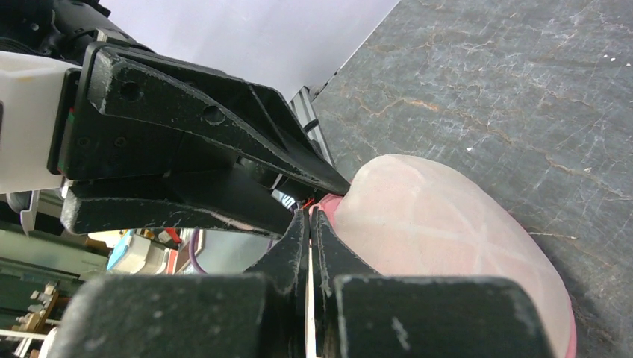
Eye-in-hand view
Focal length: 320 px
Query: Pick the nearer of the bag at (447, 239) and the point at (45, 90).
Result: point at (45, 90)
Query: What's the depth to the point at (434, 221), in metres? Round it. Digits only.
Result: 0.17
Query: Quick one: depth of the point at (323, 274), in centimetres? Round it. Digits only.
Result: 8
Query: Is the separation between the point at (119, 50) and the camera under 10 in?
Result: Yes
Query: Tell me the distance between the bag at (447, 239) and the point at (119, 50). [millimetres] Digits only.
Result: 174
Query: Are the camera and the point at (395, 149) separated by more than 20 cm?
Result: Yes
